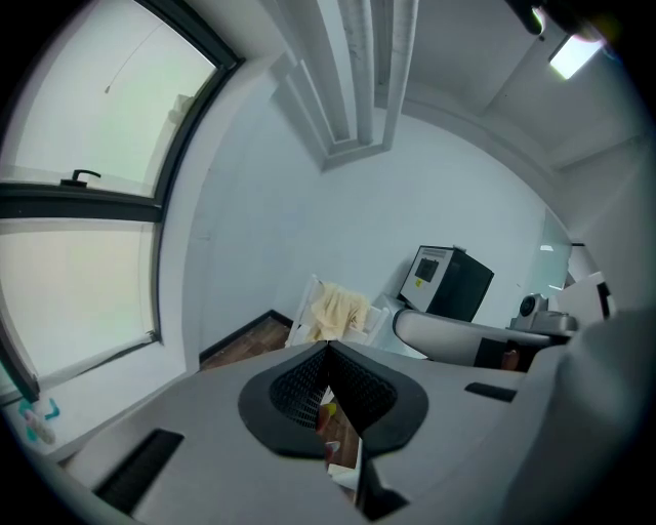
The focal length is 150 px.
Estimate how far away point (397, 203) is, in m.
1.23
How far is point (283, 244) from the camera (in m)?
1.28
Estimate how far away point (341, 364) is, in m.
0.09
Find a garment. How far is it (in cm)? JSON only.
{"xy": [340, 309], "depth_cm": 58.0}
